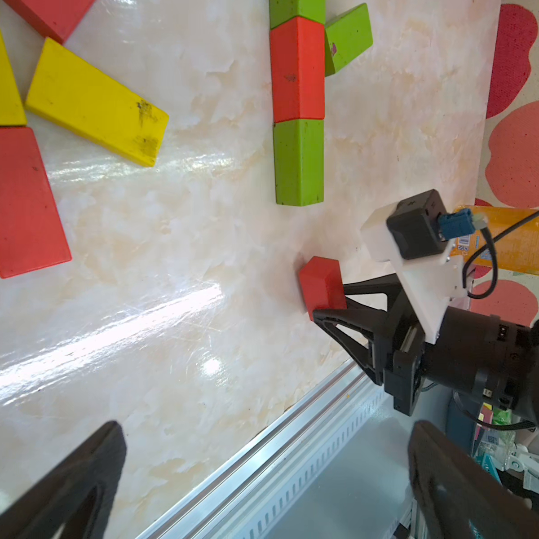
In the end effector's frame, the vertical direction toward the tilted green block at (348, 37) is up.
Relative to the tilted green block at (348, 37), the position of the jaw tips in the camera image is lower.
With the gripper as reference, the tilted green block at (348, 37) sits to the right.
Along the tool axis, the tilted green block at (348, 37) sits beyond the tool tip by 22.8cm.
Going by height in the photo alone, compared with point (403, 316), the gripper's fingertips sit lower.
